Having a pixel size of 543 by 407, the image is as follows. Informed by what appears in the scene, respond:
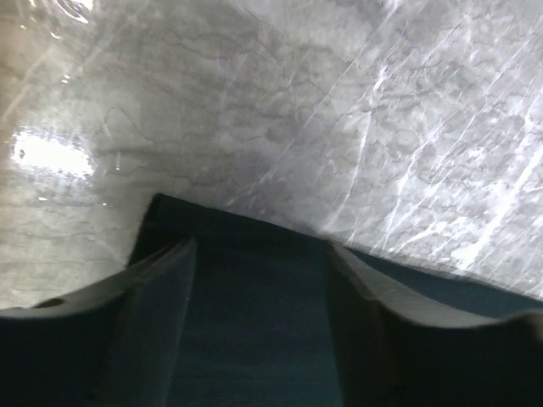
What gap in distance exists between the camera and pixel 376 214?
181 millimetres

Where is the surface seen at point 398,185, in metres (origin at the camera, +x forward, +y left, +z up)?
(0.176, -0.068, 0.011)

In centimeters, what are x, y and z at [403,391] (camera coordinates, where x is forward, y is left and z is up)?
(6.5, -2.7, -3.7)

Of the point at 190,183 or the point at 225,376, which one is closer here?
the point at 190,183

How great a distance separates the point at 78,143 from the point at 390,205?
0.150 metres

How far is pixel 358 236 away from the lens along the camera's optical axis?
18.4cm

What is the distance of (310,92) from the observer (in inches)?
5.44

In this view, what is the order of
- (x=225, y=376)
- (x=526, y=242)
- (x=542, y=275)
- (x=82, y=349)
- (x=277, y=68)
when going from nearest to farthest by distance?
(x=82, y=349), (x=277, y=68), (x=225, y=376), (x=526, y=242), (x=542, y=275)

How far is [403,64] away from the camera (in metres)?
0.145

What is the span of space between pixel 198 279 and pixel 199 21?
4.31 inches

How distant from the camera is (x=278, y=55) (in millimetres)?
127

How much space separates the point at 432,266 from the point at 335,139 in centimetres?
12.3

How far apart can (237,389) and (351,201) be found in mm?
137

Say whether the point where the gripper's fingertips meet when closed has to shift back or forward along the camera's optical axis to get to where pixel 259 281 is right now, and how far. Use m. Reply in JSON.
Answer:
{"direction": "forward", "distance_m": 0.022}

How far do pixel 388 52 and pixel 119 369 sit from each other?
5.86 inches

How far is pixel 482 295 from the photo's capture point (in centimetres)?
25.0

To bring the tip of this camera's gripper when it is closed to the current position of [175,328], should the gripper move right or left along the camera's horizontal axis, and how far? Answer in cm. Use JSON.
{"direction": "left", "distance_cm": 3.0}

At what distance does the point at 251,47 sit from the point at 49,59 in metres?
0.068

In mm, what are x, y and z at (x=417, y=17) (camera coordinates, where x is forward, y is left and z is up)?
(137, -61, 78)

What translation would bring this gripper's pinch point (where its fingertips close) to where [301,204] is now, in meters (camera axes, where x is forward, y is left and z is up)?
(0.013, -0.021, 0.018)

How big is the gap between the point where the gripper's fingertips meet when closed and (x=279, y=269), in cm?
2.9

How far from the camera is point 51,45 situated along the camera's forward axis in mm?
105

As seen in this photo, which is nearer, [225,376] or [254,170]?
[254,170]

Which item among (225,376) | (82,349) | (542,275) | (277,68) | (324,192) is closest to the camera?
(82,349)

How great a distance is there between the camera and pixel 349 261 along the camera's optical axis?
0.371ft

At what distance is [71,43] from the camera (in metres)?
0.106
